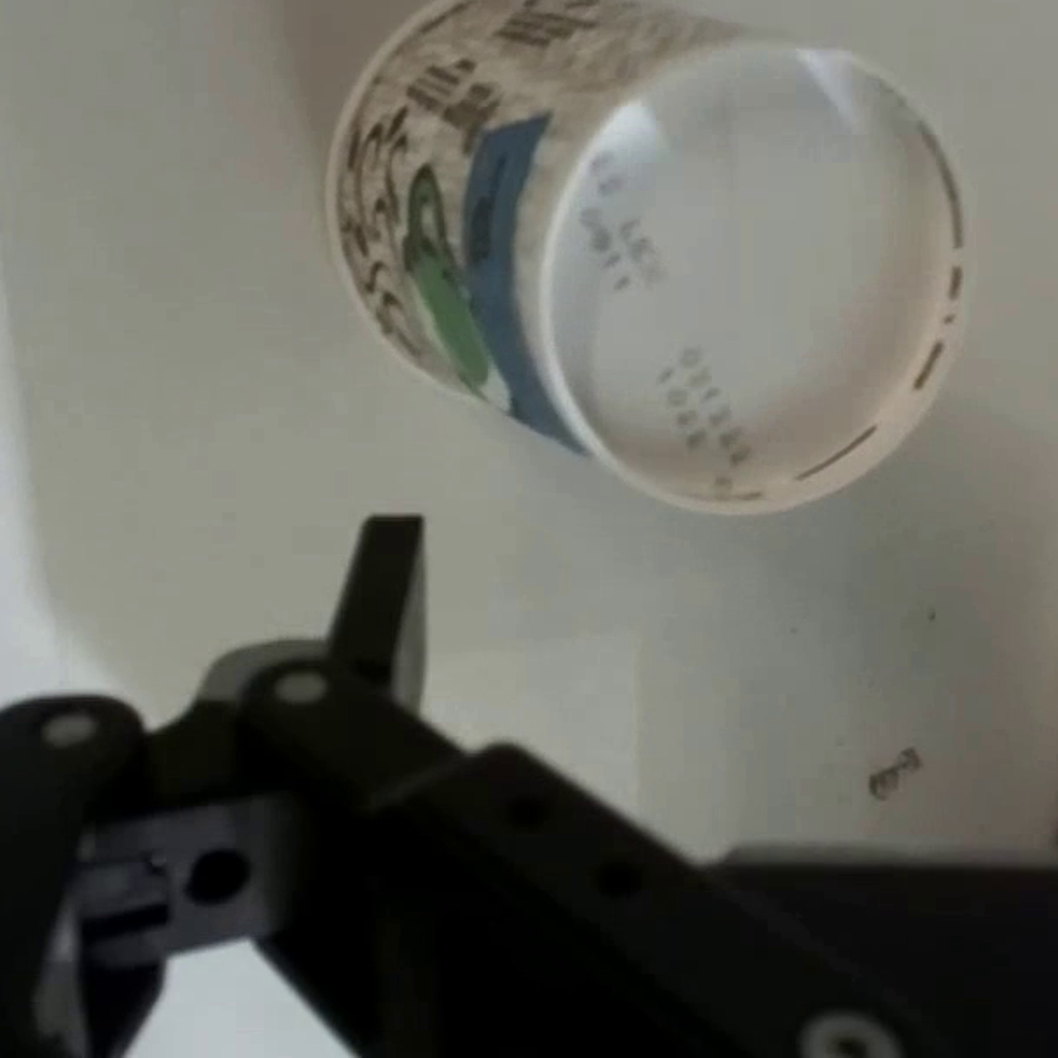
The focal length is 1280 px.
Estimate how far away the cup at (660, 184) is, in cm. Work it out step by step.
Physical size ≈ 5.4 cm
Edges: (590, 457), (704, 17)
Size in pixels = √((704 - 590)² + (457 - 17)²) = 455 px
Distance from the camera = focal length · physical size / size in pixels = 1280 · 5.4 / 455 = 15.2 cm
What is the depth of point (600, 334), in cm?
15.2
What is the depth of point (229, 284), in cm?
25.9
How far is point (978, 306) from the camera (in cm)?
30.2
